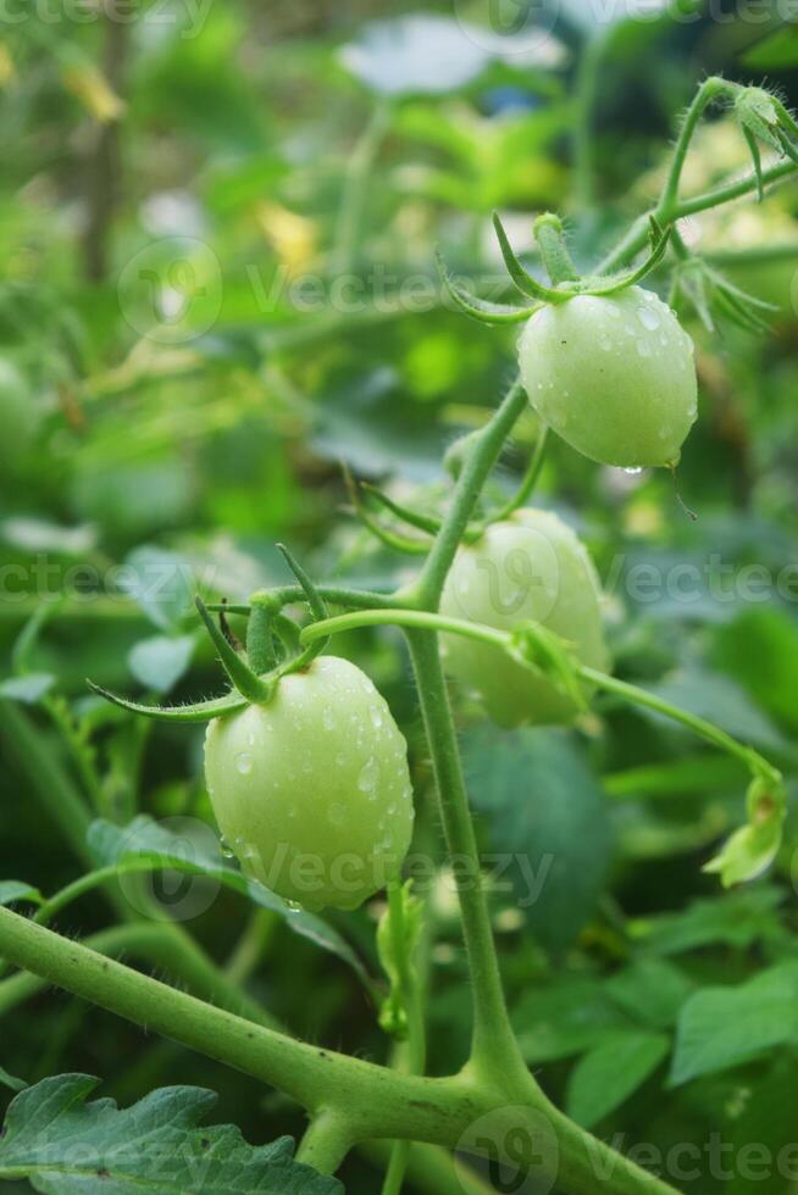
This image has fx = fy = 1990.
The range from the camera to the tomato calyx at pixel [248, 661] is 0.369 metres.
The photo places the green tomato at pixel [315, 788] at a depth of 0.360 metres.
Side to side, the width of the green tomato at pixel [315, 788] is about 0.036 metres.
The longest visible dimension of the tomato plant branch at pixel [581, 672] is 0.096 metres.
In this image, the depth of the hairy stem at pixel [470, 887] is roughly 0.396 metres.
